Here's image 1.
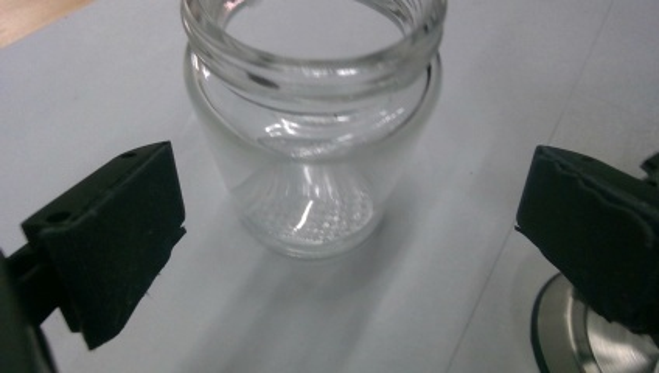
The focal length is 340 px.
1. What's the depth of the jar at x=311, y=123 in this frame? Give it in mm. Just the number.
188
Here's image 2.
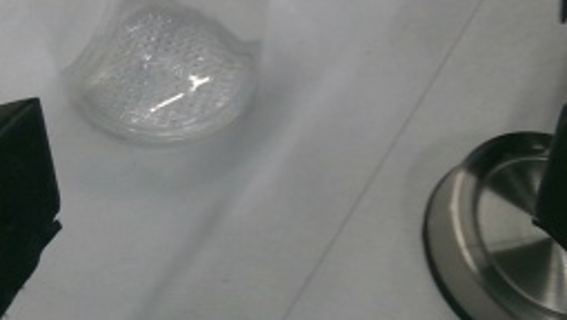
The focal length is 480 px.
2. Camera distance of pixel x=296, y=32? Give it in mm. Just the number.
204
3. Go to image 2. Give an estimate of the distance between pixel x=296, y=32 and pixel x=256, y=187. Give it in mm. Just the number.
75
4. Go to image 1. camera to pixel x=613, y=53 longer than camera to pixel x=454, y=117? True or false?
true
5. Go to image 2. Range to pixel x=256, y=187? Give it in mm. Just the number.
166
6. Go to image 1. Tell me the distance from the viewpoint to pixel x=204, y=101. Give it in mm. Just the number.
189
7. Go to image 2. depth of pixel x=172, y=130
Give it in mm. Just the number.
174
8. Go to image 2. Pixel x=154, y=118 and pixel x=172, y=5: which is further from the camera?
pixel x=172, y=5
